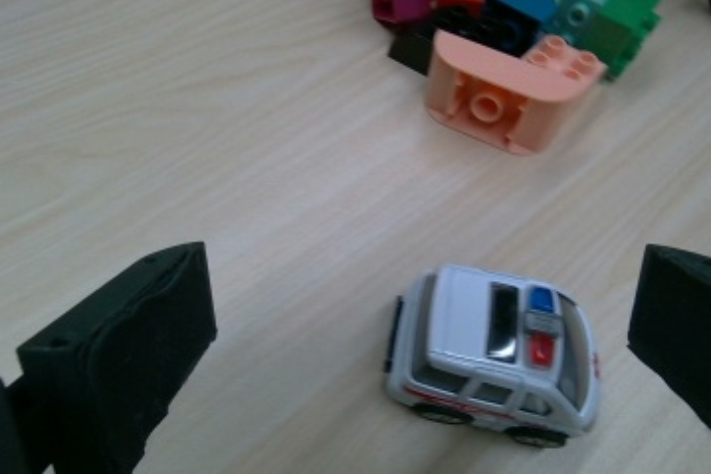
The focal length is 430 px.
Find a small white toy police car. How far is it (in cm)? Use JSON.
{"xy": [492, 361], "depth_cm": 10.8}
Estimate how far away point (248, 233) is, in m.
0.17
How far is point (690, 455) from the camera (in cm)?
13.3
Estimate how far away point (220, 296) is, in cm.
15.5
